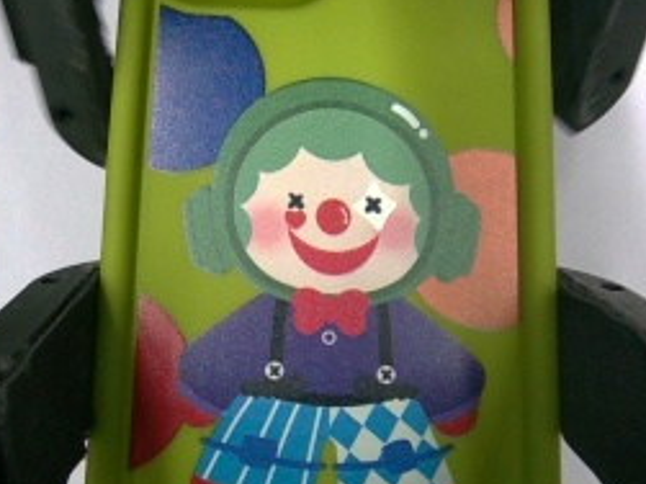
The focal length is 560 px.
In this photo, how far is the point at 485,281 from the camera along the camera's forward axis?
85 millimetres

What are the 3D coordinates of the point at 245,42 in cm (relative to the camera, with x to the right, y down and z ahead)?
(-1.2, -3.1, 8.6)

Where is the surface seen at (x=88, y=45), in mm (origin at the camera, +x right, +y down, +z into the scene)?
(-38, -32, 88)

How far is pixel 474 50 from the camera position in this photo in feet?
0.292

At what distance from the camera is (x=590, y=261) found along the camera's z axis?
0.615 feet

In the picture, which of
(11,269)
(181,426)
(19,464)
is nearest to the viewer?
(19,464)

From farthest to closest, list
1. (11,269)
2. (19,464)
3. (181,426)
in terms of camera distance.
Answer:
(11,269) → (181,426) → (19,464)

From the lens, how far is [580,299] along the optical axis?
0.079m

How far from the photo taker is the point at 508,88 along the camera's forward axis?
0.089 meters

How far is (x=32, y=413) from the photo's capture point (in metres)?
0.061

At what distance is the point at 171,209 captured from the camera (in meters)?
0.083

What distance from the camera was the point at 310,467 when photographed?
0.261ft

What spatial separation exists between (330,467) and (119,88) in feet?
0.210

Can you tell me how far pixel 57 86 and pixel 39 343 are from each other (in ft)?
0.177

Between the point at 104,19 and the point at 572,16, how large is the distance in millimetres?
147

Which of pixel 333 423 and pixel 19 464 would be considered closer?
pixel 19 464

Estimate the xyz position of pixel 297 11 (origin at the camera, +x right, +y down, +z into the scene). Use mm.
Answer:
(-4, -36, 87)

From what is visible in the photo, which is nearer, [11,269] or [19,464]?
[19,464]

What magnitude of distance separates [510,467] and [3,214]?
155 mm

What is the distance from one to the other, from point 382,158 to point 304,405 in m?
0.038

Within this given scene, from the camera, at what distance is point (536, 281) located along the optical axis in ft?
0.277

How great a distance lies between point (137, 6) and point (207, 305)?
47 mm

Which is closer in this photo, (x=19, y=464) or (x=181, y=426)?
(x=19, y=464)
